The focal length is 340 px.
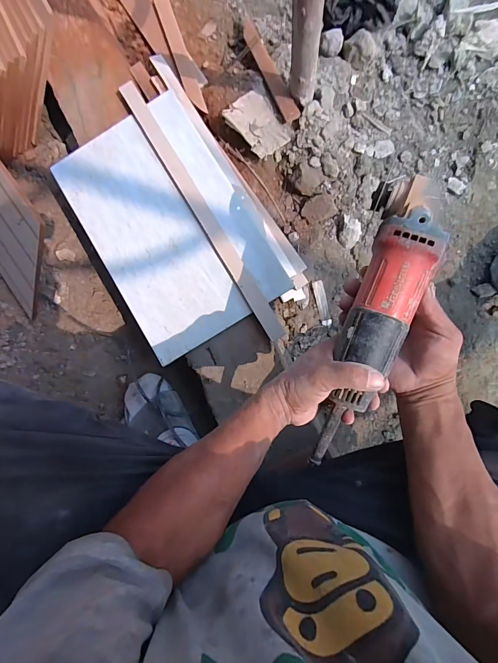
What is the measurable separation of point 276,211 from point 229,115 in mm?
185

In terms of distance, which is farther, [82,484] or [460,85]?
[460,85]

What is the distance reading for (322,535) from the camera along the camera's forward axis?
10.79 inches

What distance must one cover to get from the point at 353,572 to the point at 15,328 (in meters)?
0.725

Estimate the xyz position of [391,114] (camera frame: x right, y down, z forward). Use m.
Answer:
(0.280, -0.427, 0.661)

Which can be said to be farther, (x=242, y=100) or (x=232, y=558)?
(x=242, y=100)

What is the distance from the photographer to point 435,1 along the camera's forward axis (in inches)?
26.35

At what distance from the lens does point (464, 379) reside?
0.613m

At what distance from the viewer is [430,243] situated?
32.2 cm

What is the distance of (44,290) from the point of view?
2.219 ft

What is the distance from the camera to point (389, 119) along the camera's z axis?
2.163ft

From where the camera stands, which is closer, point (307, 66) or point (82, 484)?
point (82, 484)

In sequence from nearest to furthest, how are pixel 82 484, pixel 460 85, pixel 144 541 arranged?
1. pixel 144 541
2. pixel 82 484
3. pixel 460 85

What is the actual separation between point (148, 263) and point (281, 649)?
503 mm

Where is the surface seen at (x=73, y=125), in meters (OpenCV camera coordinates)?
(-0.311, -0.365, 0.596)

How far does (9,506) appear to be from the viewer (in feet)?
0.897

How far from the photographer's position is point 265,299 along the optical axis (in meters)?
0.530

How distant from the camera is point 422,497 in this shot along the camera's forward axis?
32.0 centimetres

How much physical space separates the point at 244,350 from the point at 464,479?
32.7 centimetres

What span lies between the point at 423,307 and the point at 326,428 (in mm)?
163

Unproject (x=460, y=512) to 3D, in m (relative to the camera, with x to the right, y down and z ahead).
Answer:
(0.187, 0.160, 0.297)

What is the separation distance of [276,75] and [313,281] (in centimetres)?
39.1

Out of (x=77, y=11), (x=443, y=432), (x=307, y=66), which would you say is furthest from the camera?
(x=77, y=11)
